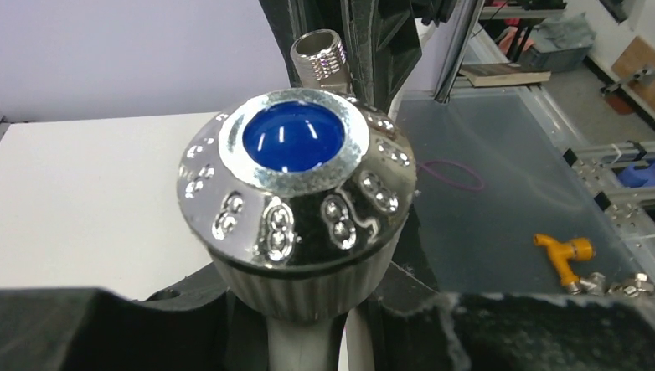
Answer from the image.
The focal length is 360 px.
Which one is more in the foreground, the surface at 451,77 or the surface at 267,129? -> The surface at 267,129.
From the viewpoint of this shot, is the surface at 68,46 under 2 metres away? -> Yes.
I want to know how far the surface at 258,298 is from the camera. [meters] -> 0.065 metres.
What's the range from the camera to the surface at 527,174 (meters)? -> 0.758 metres.
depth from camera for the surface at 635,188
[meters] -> 0.727 metres.
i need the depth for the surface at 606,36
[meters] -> 2.355 metres.
